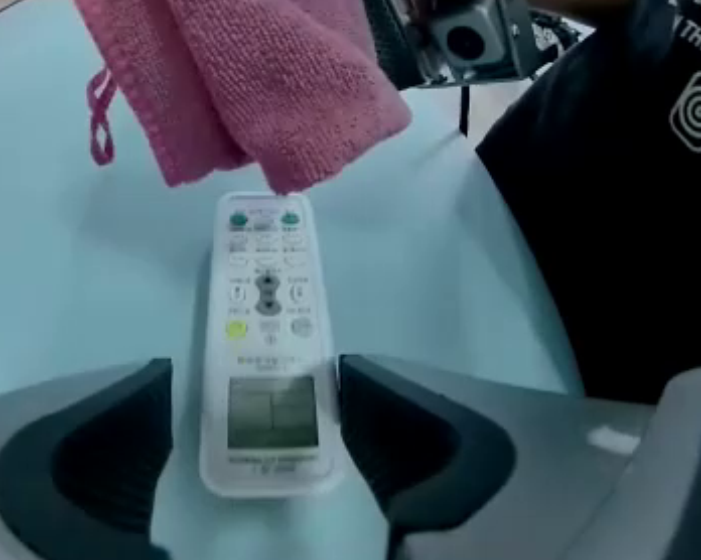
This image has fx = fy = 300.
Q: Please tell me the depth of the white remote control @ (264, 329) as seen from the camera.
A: The z-distance from the camera to the white remote control @ (264, 329) is 0.077 m.
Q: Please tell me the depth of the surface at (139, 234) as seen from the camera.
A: The z-distance from the camera to the surface at (139, 234) is 0.129 m.
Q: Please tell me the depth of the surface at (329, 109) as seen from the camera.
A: The z-distance from the camera to the surface at (329, 109) is 0.075 m.
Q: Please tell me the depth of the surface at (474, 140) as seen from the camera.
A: The z-distance from the camera to the surface at (474, 140) is 0.264 m.
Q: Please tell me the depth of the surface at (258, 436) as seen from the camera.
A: The z-distance from the camera to the surface at (258, 436) is 0.068 m.
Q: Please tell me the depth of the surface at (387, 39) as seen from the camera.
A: The z-distance from the camera to the surface at (387, 39) is 0.119 m.
